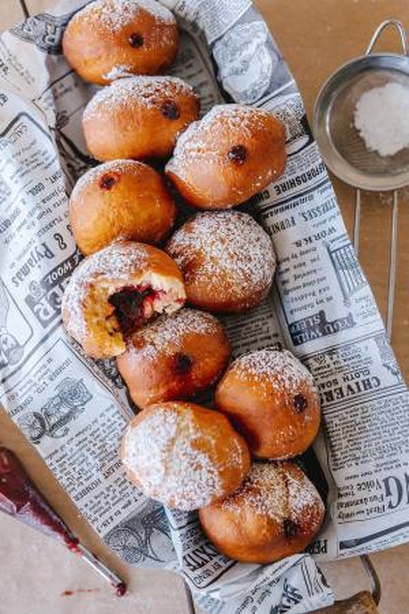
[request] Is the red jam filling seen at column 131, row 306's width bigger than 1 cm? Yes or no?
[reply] Yes.
